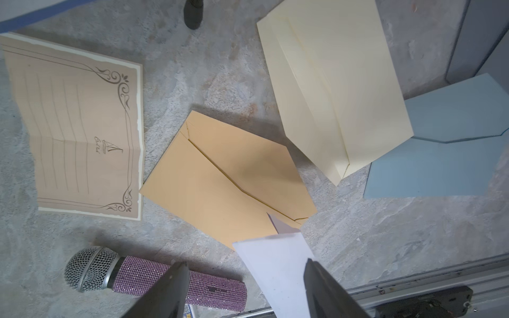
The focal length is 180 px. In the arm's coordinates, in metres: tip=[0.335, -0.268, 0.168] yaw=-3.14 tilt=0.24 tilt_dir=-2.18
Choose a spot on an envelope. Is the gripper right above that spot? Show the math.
Envelope: at (223, 179)
Where the gripper would land: (231, 175)
Error right in the picture ~ -0.012 m
Error up in the picture ~ -0.006 m
Picture right, in the arm's axes = (cos(yaw), sin(yaw)) = (cos(-3.14), sin(-3.14)) = (-1.000, -0.002)
Picture up, in the arm's axes = (-sin(yaw), cos(yaw)) = (0.002, -1.000)
Move = error right * picture right + error up * picture up = -0.012 * (-1.000, -0.002) + (-0.006) * (0.002, -1.000) = (0.012, 0.006) m
Target = tip + move = (0.335, -0.268) + (0.012, 0.006) = (0.347, -0.262) m
Distance to move = sqrt(0.012**2 + 0.006**2) = 0.013 m
Lined up (within 0.02 m)? 0.013 < 0.02, so yes
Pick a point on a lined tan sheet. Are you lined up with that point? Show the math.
Lined tan sheet: at (77, 92)
Where the gripper would land: (231, 175)
Error right in the picture ~ -0.163 m
Error up in the picture ~ 0.096 m
Picture right, in the arm's axes = (cos(yaw), sin(yaw)) = (cos(-3.14), sin(-3.14)) = (-1.000, -0.002)
Picture up, in the arm's axes = (-sin(yaw), cos(yaw)) = (0.002, -1.000)
Move = error right * picture right + error up * picture up = -0.163 * (-1.000, -0.002) + 0.096 * (0.002, -1.000) = (0.163, -0.096) m
Target = tip + move = (0.335, -0.268) + (0.163, -0.096) = (0.498, -0.364) m
Distance to move = sqrt(0.163**2 + (-0.096)**2) = 0.189 m
Lined up (within 0.02 m)? 0.189 >= 0.02, so no
